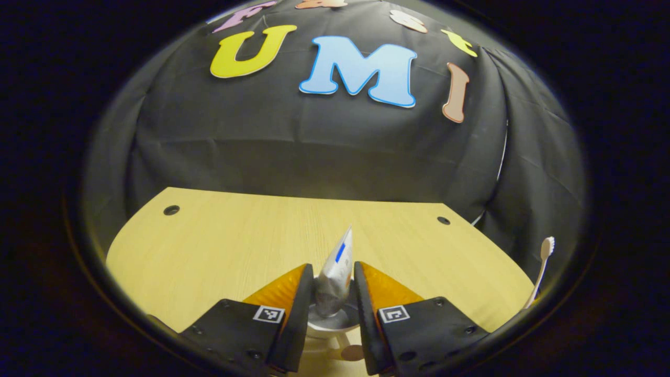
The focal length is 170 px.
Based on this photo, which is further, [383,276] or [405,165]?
[405,165]

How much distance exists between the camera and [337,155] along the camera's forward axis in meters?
0.535

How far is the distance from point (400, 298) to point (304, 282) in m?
0.065

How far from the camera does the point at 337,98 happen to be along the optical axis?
447 millimetres

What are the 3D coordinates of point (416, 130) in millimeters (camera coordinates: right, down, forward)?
(299, -256, 518)

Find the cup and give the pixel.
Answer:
[330, 322]

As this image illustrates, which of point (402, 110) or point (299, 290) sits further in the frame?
point (402, 110)

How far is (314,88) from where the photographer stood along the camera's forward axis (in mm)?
423

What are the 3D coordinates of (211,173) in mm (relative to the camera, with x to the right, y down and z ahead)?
(-455, -79, 498)

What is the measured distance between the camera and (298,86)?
16.40 inches

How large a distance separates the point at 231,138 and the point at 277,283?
1.805ft

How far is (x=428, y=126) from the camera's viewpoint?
496 mm

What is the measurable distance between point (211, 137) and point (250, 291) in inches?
21.82

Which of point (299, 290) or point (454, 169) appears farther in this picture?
point (454, 169)

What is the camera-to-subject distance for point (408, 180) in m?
0.606

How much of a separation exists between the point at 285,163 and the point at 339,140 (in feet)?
0.637

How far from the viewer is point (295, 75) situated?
15.50 inches

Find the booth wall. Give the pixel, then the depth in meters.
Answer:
[293,141], 0.498 meters

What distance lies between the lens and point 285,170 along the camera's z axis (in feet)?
1.764
